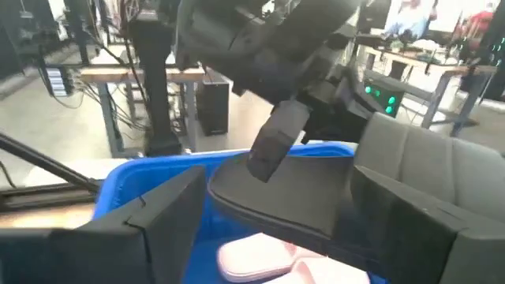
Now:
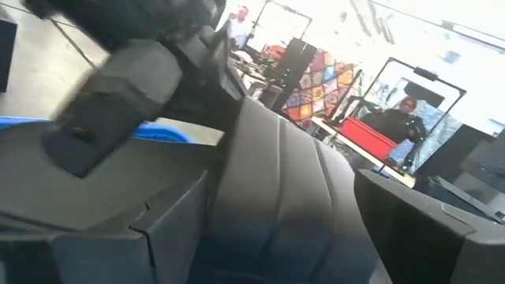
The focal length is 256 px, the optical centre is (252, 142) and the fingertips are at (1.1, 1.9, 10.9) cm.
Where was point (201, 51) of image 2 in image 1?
[328, 91]
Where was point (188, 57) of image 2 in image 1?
[319, 98]
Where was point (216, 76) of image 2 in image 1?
[342, 105]
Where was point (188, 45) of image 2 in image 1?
[318, 90]
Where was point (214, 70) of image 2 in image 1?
[339, 102]
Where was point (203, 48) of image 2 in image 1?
[330, 88]
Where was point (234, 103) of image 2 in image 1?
[364, 121]
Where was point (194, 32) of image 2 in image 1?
[321, 80]
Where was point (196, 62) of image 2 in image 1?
[324, 101]
